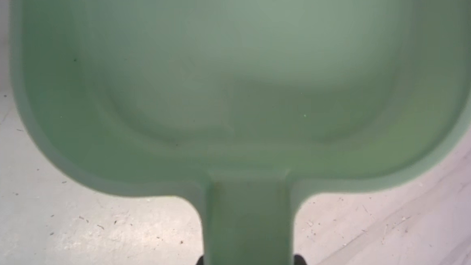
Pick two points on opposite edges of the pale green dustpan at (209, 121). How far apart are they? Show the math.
Physical size ≈ 12.8 cm
Edge pixels: (24, 121), (470, 121)
Size in the image = 470 − 24 = 446 px
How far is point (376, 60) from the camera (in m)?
0.10
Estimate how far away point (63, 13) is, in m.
0.10
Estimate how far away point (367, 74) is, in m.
0.10
